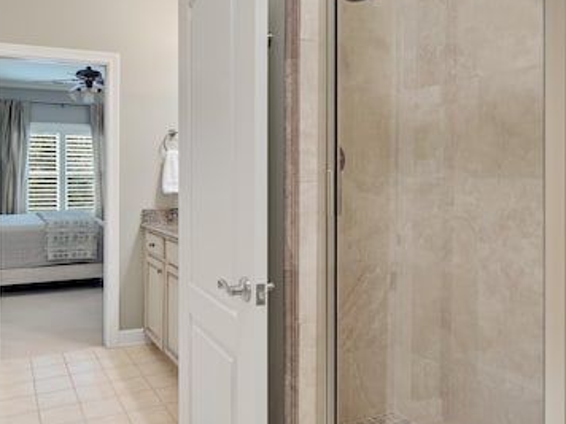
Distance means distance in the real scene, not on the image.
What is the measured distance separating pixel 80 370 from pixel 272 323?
212 cm

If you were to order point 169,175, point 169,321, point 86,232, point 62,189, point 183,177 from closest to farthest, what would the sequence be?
point 183,177
point 169,321
point 169,175
point 86,232
point 62,189

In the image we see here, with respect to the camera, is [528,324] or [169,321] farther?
[169,321]

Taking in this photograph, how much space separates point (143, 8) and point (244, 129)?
9.39 feet

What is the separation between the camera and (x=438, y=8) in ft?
4.39

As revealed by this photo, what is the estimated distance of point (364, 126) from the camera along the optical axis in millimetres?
1468

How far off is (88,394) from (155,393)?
0.38 m

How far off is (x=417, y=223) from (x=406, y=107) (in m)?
0.32

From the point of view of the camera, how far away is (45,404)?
8.92 ft

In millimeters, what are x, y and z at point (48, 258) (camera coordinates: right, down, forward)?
(-2502, 490, 5130)

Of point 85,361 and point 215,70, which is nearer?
point 215,70

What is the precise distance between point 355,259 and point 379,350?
27 centimetres

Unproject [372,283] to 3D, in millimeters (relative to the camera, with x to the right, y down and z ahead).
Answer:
(254, 203, 1512)

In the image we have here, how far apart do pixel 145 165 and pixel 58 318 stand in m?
1.67

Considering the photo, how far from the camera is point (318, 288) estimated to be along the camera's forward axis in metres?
1.53

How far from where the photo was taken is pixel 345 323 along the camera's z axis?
5.05 feet

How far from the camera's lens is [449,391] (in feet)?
4.73

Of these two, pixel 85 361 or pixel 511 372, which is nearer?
pixel 511 372

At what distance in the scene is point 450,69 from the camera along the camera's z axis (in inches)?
52.9

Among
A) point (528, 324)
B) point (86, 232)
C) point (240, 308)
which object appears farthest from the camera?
point (86, 232)

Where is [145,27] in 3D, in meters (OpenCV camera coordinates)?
(-1.07, -1.44, 3.68)

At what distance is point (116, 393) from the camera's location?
290 centimetres

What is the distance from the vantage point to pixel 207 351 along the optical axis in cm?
169
